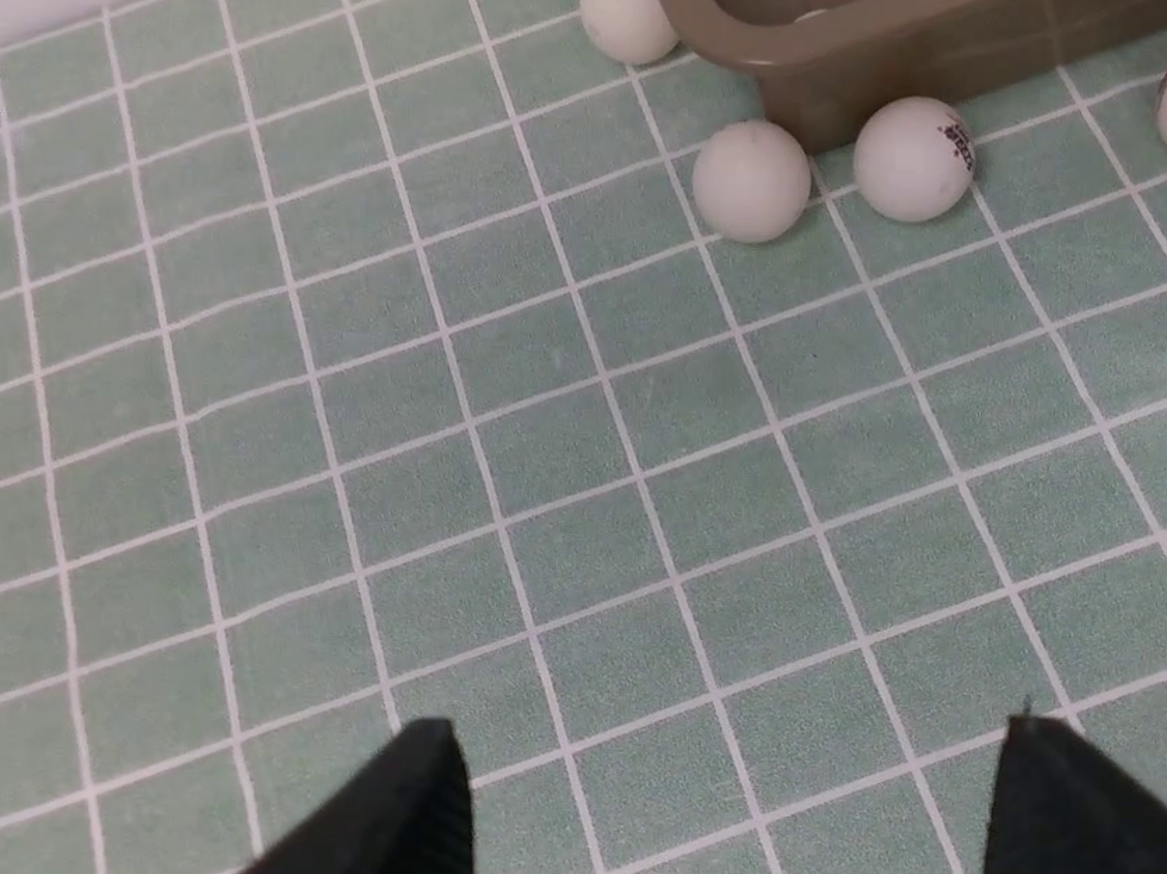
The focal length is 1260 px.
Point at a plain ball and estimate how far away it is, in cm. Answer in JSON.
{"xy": [753, 170], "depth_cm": 40.7}
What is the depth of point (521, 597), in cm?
39.5
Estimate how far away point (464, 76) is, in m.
0.483
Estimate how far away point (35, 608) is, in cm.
41.1
